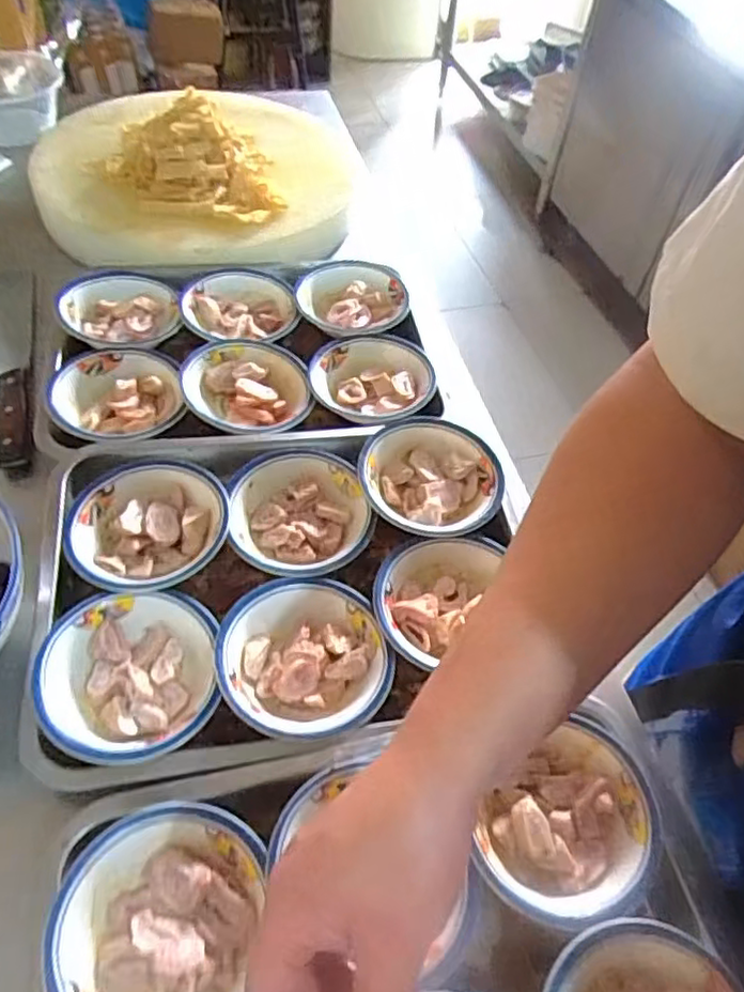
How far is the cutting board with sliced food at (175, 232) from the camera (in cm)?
86.9
